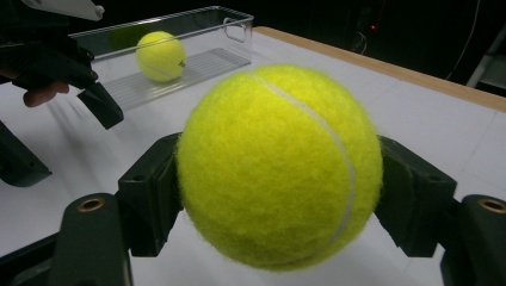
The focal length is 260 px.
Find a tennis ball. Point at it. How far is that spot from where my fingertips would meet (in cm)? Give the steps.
Where the fingertips would meet: pixel (273, 158), depth ≈ 11.2 cm
Tennis ball: pixel (160, 55), depth ≈ 31.2 cm
Forward = object depth - fingertip depth = 31.2 - 11.2 = 20.0 cm
Right of the fingertips ≈ -12.0 cm
Down from the fingertips ≈ -11.2 cm
Distance = √(forward² + right² + down²) = √(20.0² + (-12.0)² + (-11.2)²) = 25.9 cm
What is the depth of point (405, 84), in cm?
37.6
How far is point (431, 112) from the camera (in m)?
0.318
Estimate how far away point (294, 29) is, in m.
1.367
